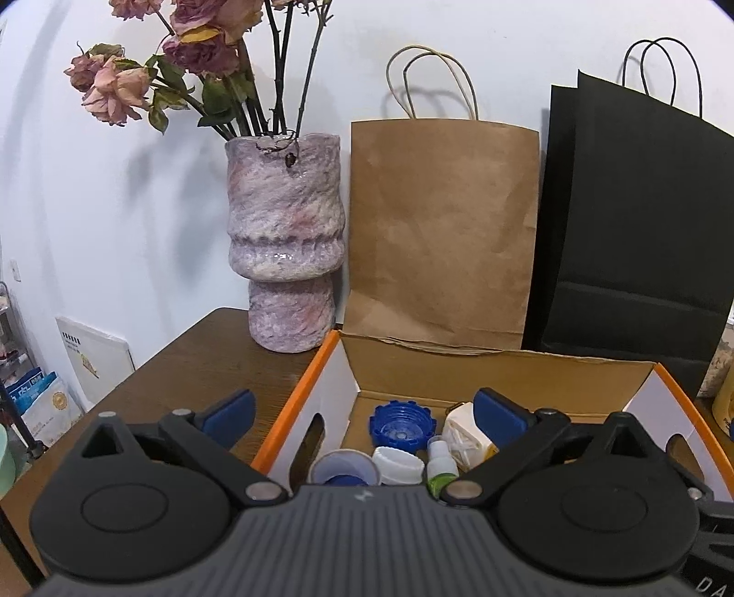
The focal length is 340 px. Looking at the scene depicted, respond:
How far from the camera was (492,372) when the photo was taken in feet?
0.954

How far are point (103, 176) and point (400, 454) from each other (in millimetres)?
714

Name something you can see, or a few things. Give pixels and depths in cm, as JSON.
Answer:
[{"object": "cardboard box", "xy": [496, 368], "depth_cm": 28.8}]

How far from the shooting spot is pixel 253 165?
29.4 centimetres

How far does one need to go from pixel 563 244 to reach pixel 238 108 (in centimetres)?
33.6

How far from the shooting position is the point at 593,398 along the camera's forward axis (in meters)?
0.279

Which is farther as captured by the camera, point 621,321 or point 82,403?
point 82,403

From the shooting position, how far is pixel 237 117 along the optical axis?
29.0 cm

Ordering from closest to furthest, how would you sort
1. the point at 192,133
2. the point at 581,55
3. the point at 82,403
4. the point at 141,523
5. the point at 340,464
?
the point at 141,523, the point at 340,464, the point at 581,55, the point at 192,133, the point at 82,403

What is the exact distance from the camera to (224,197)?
0.459m

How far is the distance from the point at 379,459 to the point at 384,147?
30.1 centimetres

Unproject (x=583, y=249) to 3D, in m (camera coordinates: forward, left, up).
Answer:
(0.265, -0.199, 0.053)

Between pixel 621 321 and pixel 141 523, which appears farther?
pixel 621 321

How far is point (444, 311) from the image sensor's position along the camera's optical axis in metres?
0.360

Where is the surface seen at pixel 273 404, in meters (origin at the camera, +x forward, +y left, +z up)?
(0.313, 0.088, -0.094)

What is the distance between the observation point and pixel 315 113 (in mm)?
377

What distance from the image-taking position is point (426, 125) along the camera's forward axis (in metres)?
0.314

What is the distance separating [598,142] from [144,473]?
0.356 meters
